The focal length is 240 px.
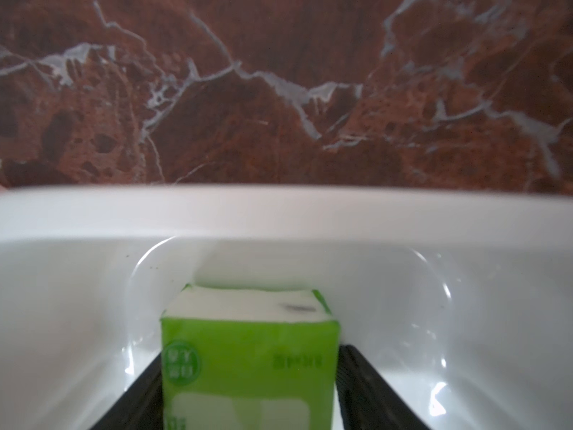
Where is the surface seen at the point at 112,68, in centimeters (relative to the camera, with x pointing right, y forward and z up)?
(-6.3, 8.1, 5.0)

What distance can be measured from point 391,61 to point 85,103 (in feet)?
0.367

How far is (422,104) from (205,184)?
0.083 metres

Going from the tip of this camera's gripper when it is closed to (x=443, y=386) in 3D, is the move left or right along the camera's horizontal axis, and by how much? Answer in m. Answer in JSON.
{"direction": "right", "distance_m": 0.074}

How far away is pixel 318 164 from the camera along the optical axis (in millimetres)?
93

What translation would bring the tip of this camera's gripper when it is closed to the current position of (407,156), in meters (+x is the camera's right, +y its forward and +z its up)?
(0.055, 0.001, 0.071)

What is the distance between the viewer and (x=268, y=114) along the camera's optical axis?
0.289ft

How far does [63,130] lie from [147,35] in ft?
0.153

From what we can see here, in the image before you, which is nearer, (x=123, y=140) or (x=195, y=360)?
(x=195, y=360)

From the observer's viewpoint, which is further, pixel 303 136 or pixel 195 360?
pixel 303 136

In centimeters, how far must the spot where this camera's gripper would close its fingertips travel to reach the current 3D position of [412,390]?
6.5

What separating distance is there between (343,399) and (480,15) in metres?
0.131

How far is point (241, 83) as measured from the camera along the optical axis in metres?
0.086

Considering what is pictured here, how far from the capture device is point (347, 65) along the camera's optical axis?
88 millimetres

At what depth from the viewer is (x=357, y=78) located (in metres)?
0.089

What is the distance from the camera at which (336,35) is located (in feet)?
0.284

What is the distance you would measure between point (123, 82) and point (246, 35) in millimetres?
48

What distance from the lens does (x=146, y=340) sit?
3.69 inches

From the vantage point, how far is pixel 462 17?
0.089m

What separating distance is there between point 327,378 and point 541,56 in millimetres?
122

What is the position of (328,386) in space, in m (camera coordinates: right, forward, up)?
(0.011, 0.070, -0.045)

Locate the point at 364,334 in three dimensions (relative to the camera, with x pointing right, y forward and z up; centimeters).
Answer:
(3.0, 10.1, -4.4)

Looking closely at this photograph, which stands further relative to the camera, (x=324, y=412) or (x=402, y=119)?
(x=402, y=119)

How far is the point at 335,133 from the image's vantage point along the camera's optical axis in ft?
0.300
